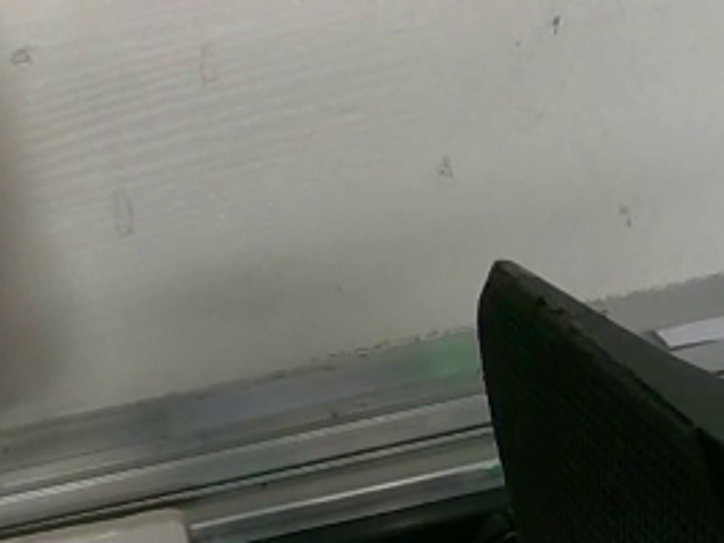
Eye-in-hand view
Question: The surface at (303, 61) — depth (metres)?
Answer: Its depth is about 0.295 m.

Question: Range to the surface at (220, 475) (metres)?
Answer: It's 0.331 m away.

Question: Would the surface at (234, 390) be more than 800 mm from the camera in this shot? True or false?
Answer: false

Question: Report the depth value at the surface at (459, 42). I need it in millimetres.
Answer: Roughly 301 mm from the viewpoint.

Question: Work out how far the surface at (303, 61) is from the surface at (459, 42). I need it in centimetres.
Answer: It comes to 4.4 cm.

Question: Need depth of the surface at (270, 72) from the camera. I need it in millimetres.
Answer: Around 294 mm.

